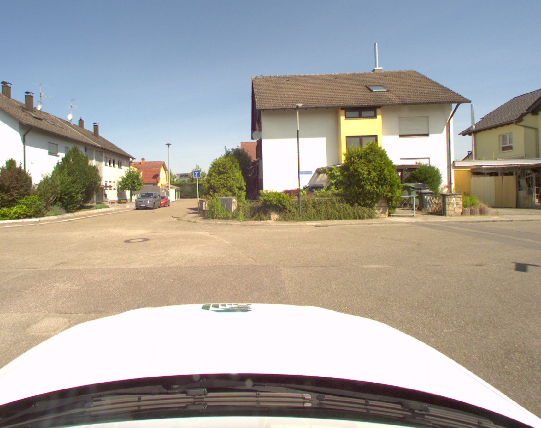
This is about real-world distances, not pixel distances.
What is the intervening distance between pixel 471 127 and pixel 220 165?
29226mm

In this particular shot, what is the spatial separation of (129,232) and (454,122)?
71.3ft

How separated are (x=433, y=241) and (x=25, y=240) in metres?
12.3

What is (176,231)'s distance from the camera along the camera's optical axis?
11.3 metres

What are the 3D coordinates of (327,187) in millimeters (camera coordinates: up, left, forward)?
(1881, -3700, 21779)

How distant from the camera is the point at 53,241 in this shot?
9041 mm

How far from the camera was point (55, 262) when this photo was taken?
20.1ft

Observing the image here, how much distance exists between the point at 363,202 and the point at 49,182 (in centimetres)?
1911

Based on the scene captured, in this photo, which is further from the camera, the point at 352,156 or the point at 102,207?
the point at 102,207

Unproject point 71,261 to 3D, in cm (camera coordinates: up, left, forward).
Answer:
(-104, 442, 628)

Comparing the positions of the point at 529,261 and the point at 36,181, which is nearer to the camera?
the point at 529,261

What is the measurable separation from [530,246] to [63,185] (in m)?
24.3

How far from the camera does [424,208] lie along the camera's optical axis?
16.7 meters

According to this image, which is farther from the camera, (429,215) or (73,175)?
(73,175)

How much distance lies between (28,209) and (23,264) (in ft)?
47.1

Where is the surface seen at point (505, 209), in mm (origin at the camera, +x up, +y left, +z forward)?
(335, -11988, 18202)

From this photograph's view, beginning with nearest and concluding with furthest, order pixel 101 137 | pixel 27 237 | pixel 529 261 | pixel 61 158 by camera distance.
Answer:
pixel 529 261 < pixel 27 237 < pixel 61 158 < pixel 101 137

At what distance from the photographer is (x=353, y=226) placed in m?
12.2

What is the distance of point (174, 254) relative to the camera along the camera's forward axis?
7.09 m

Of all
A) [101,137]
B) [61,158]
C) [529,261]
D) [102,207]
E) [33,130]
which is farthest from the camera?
[101,137]

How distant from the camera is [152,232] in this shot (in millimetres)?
10934

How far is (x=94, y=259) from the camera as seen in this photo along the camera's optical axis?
649 cm

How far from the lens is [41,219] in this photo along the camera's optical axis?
1689cm
